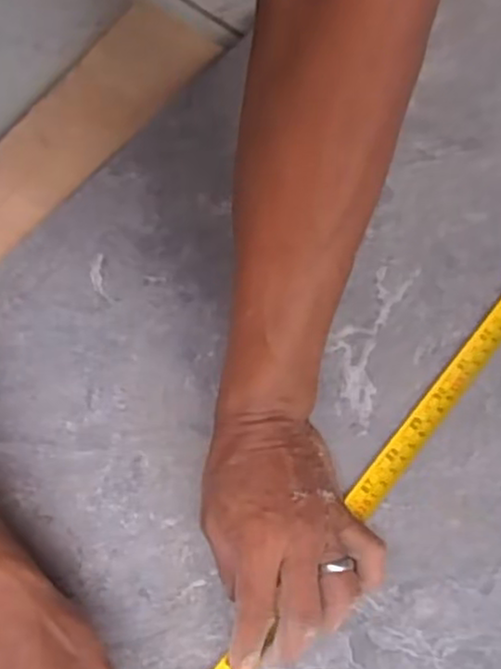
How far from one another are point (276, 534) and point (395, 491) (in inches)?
4.03

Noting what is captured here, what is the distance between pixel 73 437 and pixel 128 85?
273 mm

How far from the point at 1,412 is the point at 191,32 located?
1.051 ft

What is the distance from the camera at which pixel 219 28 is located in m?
0.60

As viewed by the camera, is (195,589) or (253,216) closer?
(253,216)

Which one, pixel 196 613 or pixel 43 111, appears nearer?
pixel 196 613

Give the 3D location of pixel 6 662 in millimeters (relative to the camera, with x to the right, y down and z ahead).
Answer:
(-114, 154, 302)

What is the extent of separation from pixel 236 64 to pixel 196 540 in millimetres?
349

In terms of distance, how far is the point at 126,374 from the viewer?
43.4 centimetres

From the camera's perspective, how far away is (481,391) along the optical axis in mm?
446

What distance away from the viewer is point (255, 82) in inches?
13.01

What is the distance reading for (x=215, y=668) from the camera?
36.2cm

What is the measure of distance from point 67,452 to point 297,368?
15.0cm

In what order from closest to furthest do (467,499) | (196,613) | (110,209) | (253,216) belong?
(253,216), (196,613), (467,499), (110,209)

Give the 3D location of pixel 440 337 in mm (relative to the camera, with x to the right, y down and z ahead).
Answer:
(118, 5, 458)

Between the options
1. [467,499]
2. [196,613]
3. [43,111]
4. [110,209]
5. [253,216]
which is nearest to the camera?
[253,216]

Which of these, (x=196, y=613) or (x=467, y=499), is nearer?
(x=196, y=613)

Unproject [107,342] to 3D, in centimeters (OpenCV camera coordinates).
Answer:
(-9.2, 0.6, 44.3)

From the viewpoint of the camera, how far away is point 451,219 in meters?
0.49

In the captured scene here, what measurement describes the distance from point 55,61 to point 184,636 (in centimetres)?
45.6

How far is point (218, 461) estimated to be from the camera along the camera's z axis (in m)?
0.37

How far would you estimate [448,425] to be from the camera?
1.421 ft

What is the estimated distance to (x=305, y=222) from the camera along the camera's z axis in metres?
0.33
